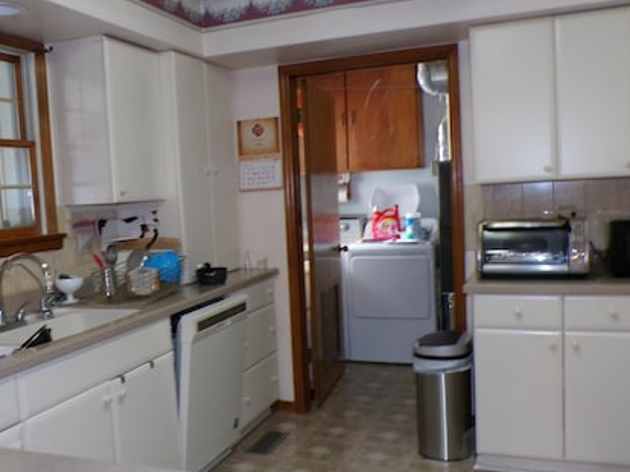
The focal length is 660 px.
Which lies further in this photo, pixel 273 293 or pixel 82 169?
pixel 273 293

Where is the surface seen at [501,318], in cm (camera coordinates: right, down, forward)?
(82, 37, 296)

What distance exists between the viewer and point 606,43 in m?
2.99

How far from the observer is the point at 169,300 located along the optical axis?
2837 mm

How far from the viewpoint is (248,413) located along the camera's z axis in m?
3.45

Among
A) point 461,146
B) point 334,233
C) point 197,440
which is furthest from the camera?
point 334,233

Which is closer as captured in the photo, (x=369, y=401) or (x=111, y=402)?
(x=111, y=402)

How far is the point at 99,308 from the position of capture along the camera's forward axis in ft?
8.91

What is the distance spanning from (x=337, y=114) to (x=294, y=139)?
4.57 ft

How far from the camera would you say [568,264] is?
2.97 m

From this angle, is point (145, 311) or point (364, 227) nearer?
point (145, 311)

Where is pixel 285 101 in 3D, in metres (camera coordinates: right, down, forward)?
(-0.17, -0.77, 3.79)

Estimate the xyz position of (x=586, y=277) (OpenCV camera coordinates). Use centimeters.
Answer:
(120, 19, 299)

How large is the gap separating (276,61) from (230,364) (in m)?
1.71

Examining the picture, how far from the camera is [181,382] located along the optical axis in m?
2.78

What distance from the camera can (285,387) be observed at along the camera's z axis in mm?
3943

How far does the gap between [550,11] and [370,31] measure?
0.79 m

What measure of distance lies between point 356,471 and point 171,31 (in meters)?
2.28

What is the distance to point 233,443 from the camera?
3.26m

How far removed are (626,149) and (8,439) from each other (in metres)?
2.73

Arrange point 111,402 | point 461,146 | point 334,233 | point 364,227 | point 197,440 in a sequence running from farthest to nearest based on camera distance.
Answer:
point 364,227, point 334,233, point 461,146, point 197,440, point 111,402

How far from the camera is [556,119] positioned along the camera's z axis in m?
3.08

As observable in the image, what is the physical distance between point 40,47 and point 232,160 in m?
1.30
